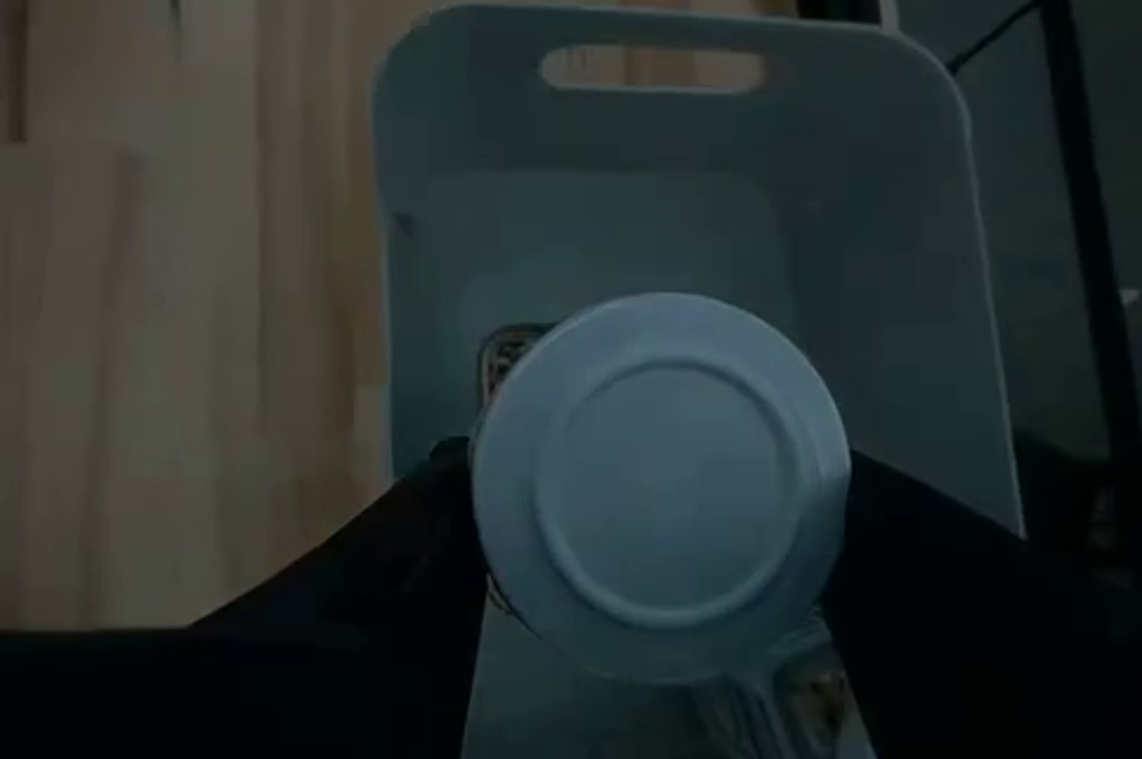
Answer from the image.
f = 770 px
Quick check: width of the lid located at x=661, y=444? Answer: Somewhere near 4.4 centimeters.
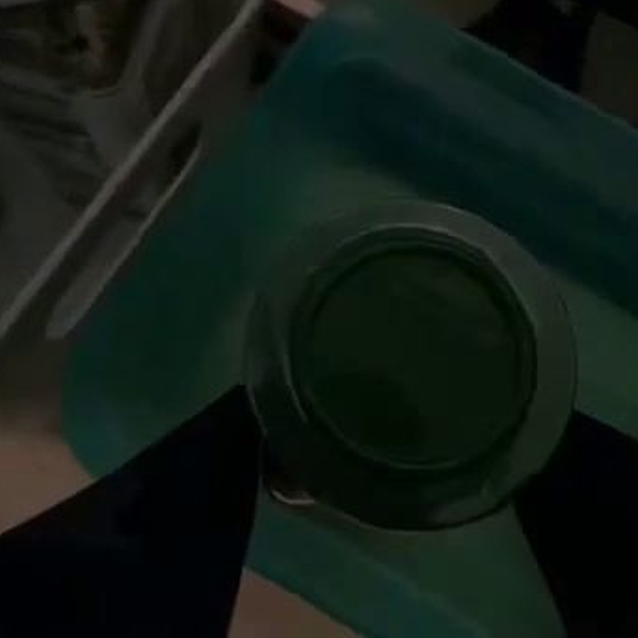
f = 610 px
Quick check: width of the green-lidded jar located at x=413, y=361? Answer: Somewhere near 4.4 centimeters.
